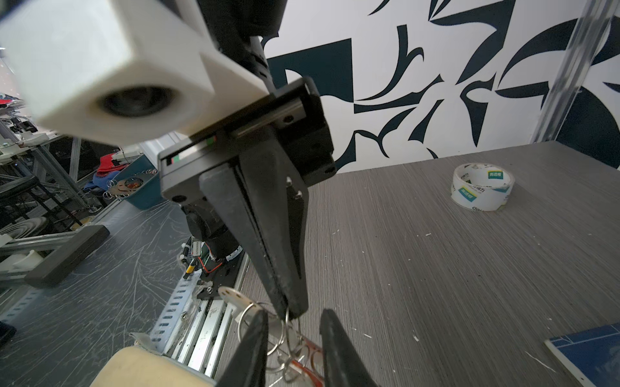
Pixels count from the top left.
Checking point <367, 254> against point <468, 62>, the one with less depth is point <367, 254>.
Checking point <336, 46> against point <215, 332>, the one with less depth is point <215, 332>.
Checking point <472, 284> against point <67, 288>, the one with less depth is point <472, 284>.
